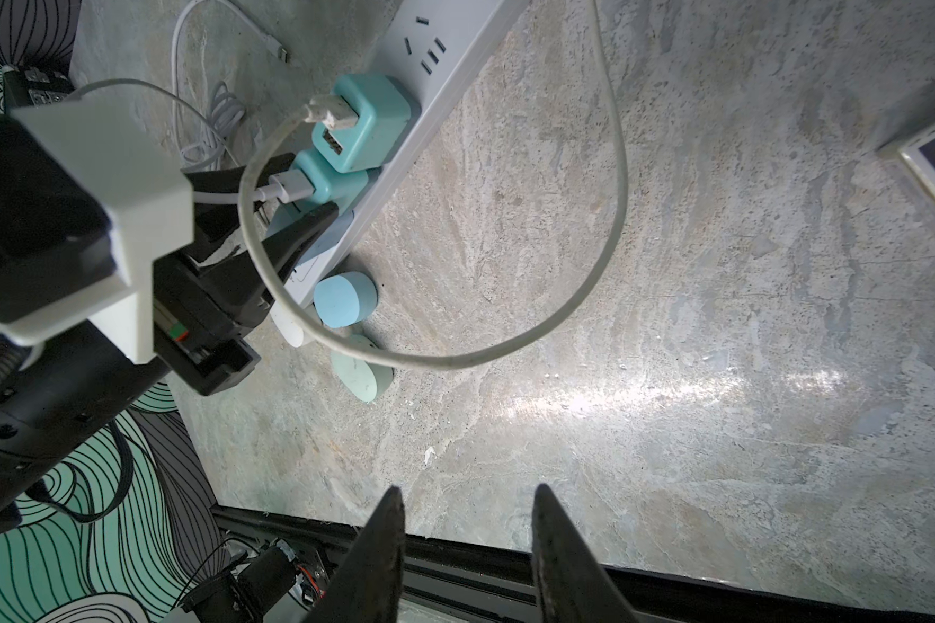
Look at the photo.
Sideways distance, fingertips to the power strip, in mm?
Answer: Left 8 mm
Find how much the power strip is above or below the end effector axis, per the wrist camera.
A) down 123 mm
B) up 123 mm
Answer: B)
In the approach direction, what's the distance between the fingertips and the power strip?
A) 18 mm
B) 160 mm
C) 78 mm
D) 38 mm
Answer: B)
